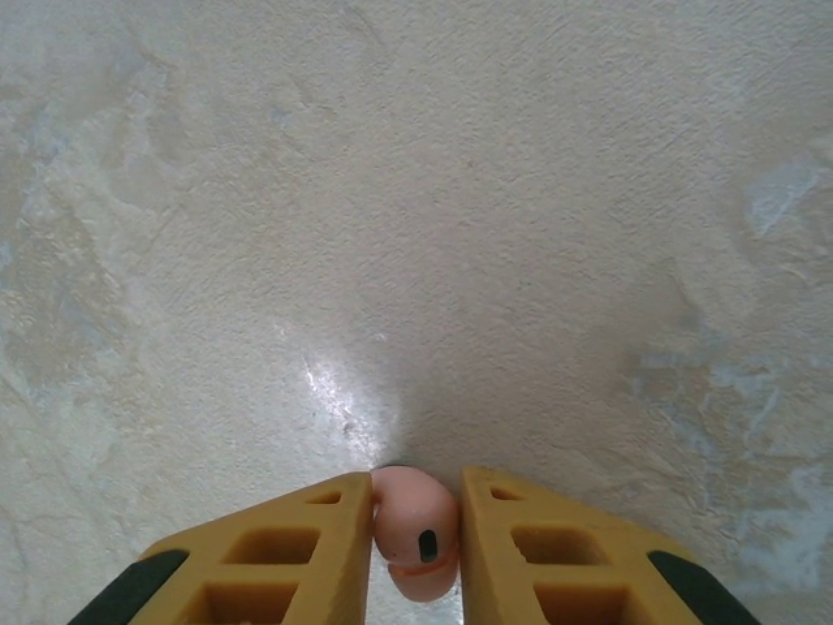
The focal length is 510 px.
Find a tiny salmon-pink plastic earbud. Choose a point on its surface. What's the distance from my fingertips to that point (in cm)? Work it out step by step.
Where the fingertips would meet: pixel (417, 494), depth ≈ 9.4 cm
Tiny salmon-pink plastic earbud: pixel (418, 514), depth ≈ 8.4 cm
Ahead = object depth - fingertip depth = 8.4 - 9.4 = -1.0 cm
Right of the fingertips ≈ 0.0 cm
Down from the fingertips ≈ 0.0 cm
Distance = √(ahead² + right² + down²) = √((-1.0)² + 0.0² + 0.0²) = 1.0 cm
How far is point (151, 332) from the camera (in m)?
0.12
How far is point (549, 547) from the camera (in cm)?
7.3
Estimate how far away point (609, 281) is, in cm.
8.5
